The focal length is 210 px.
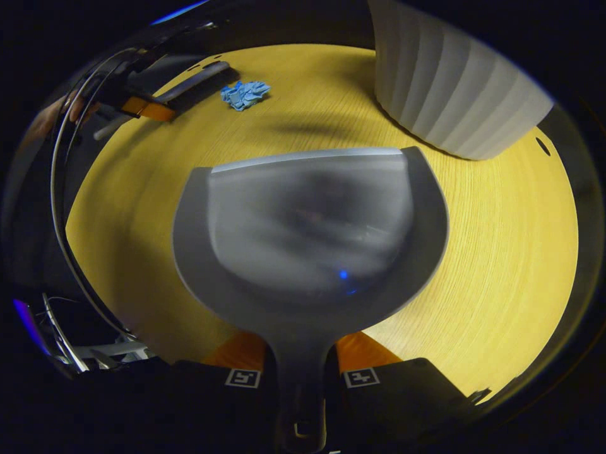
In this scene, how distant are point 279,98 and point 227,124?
0.08 metres

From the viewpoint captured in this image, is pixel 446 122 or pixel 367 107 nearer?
pixel 446 122

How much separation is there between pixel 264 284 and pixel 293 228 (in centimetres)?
5.5

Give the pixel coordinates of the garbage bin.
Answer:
[454,94]

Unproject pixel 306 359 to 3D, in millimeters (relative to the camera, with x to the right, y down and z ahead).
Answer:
(2, 80, 86)

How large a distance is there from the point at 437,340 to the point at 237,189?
23.1cm

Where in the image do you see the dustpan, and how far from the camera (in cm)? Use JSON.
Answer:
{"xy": [308, 233], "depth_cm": 15.6}

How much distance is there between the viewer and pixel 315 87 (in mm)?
205

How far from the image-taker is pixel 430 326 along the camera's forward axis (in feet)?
0.39

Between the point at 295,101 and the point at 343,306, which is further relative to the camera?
the point at 295,101

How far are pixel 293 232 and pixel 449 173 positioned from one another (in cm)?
16.0

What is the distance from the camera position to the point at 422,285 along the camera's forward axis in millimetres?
100

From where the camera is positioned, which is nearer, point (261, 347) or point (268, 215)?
point (261, 347)

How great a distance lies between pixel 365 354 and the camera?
0.08 meters

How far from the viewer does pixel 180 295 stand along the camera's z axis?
161 millimetres

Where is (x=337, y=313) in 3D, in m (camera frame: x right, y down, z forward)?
(0.024, 0.066, 0.123)

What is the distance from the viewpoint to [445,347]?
10.7 cm

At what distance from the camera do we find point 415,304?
0.13 meters

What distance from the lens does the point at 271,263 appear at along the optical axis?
0.509 feet
